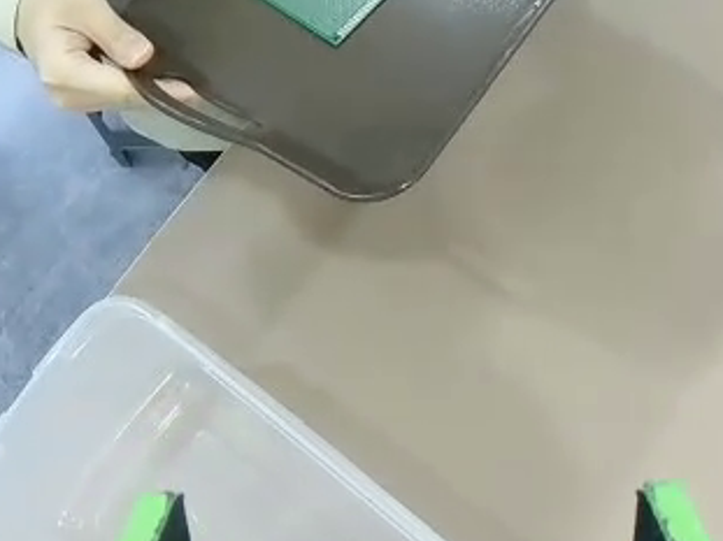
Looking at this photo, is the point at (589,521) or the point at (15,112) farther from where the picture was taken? point at (15,112)
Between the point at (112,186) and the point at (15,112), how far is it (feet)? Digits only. 1.3
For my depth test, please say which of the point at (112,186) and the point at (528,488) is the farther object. point at (112,186)
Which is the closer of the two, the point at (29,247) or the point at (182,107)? point at (182,107)
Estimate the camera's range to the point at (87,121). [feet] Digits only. 5.9
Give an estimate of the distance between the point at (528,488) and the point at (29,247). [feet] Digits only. 4.8
